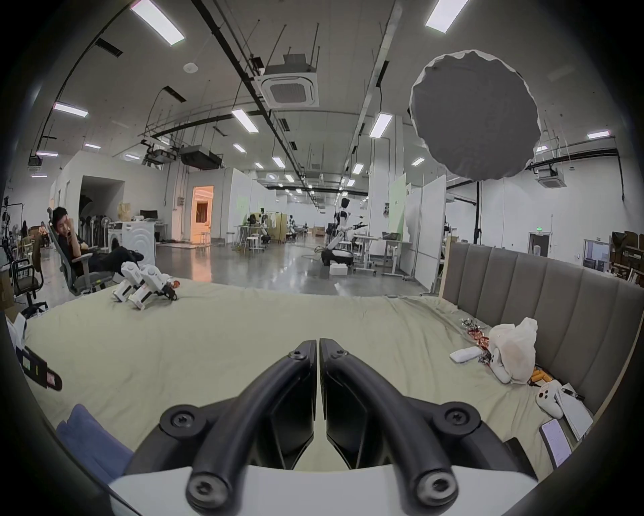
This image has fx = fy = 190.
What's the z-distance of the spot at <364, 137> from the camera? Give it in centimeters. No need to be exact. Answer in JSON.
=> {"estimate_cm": 581}
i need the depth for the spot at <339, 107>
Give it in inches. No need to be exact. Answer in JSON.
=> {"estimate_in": 188}
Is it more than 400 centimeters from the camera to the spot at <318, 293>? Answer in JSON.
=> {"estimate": false}
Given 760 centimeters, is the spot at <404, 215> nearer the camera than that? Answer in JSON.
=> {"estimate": true}
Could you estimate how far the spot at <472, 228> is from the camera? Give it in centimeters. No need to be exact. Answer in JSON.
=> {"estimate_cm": 647}
